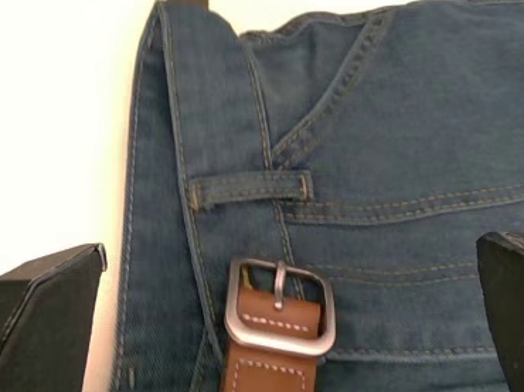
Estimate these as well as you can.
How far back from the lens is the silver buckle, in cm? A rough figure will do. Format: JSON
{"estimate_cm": 18}
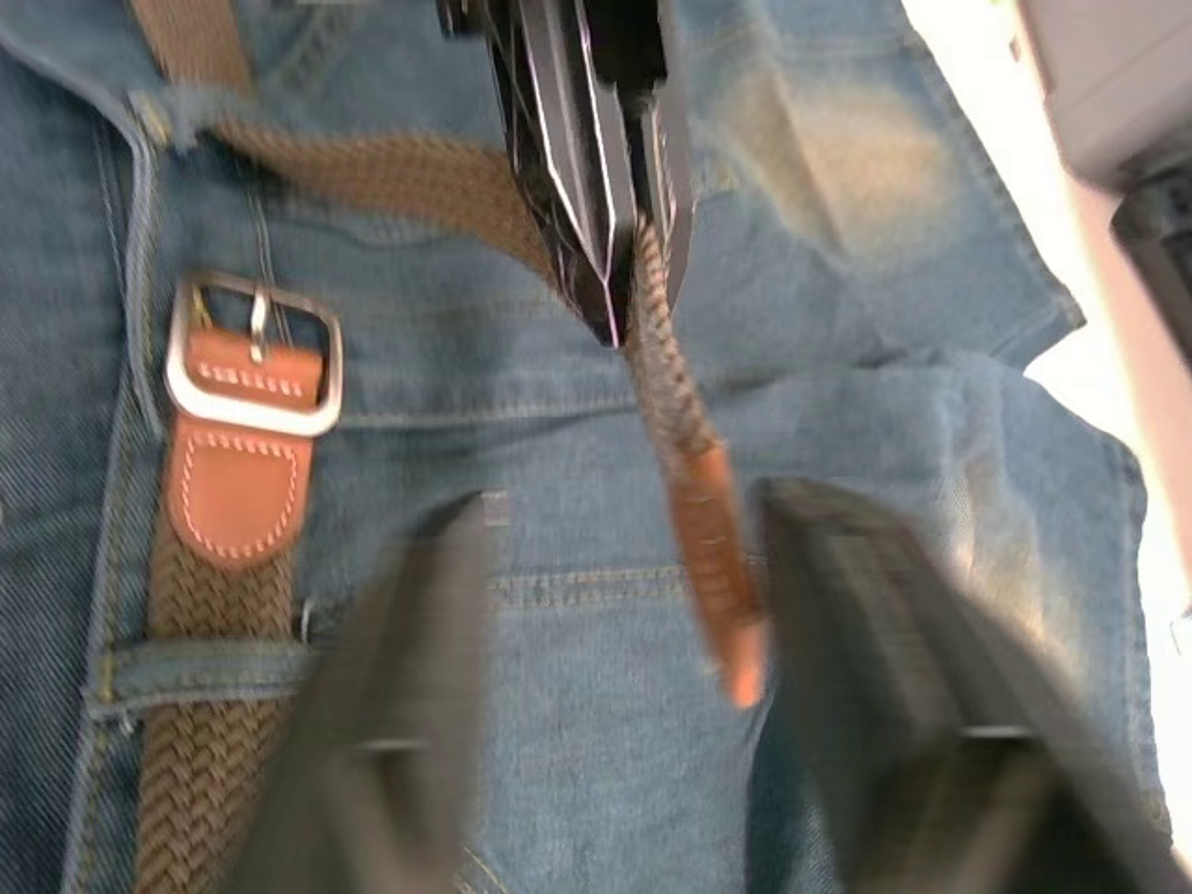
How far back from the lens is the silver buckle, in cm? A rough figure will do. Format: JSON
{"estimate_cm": 18}
